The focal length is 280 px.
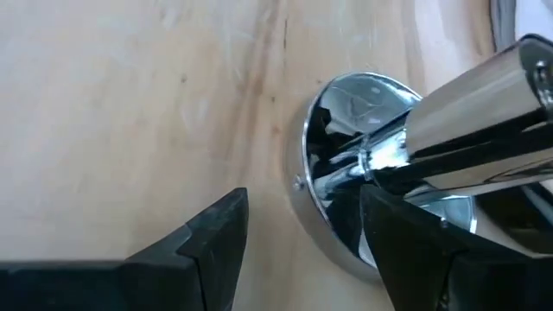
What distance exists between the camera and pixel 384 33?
0.601ft

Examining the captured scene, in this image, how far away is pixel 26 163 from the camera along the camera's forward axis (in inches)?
3.41

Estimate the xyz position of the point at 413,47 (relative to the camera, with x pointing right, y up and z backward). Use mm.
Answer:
(95, 75, -191)

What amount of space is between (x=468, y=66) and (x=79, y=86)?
0.821 feet

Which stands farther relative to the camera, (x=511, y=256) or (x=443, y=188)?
(x=443, y=188)

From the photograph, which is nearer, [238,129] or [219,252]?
[219,252]

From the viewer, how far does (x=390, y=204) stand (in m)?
0.084

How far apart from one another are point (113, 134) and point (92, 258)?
4.2 centimetres

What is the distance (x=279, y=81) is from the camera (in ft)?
0.446

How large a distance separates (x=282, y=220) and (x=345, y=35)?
0.119 m

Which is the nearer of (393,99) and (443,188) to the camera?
(443,188)

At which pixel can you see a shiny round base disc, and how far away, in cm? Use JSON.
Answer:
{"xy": [346, 113], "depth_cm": 13.5}

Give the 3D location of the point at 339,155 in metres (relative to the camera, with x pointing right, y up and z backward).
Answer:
(0.028, 0.001, -0.123)

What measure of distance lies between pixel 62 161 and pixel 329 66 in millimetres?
128

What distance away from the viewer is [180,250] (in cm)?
6.1

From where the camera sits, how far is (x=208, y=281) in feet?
0.217

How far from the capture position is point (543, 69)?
0.243ft

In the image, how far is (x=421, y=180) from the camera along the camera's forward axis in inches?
3.95
